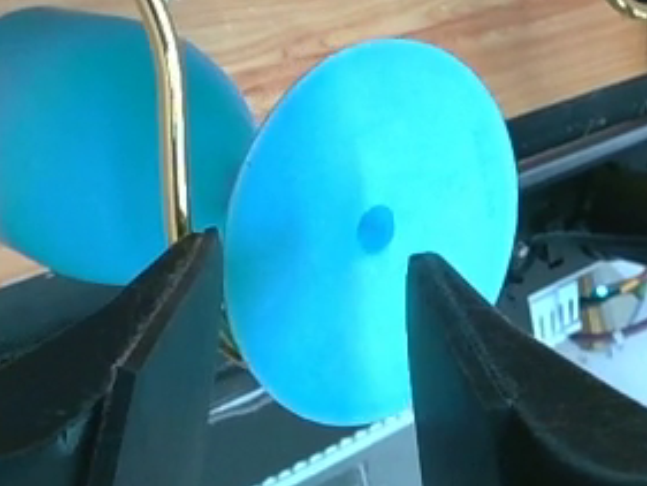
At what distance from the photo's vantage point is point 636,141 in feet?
2.093

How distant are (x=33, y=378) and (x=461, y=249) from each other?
0.115 m

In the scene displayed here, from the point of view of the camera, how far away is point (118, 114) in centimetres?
22.2

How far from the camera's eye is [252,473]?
1.671 ft

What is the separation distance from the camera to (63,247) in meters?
0.236

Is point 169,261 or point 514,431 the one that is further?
point 169,261

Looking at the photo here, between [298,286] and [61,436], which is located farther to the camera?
[298,286]

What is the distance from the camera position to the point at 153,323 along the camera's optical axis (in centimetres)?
10.5

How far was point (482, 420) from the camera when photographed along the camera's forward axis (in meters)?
0.082

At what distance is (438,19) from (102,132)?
338 mm

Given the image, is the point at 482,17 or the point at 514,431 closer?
the point at 514,431

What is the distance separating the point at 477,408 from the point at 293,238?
8.3 centimetres

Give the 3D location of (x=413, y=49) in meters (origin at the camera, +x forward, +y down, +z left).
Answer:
(0.170, -0.037, -0.017)

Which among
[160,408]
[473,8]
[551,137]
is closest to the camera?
[160,408]

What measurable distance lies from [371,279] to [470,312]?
67 mm

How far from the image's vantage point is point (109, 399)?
0.083m

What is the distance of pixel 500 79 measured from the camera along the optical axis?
559 millimetres

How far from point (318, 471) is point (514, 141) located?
0.781ft

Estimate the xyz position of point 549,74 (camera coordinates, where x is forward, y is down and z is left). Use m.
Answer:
(0.583, -0.110, -0.148)

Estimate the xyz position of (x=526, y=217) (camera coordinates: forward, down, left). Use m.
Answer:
(0.583, -0.017, -0.130)

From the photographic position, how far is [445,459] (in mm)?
105

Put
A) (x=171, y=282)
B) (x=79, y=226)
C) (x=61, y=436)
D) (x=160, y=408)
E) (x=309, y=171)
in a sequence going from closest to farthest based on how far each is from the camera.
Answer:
(x=61, y=436) → (x=160, y=408) → (x=171, y=282) → (x=309, y=171) → (x=79, y=226)

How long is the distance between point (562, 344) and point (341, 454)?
0.635 ft
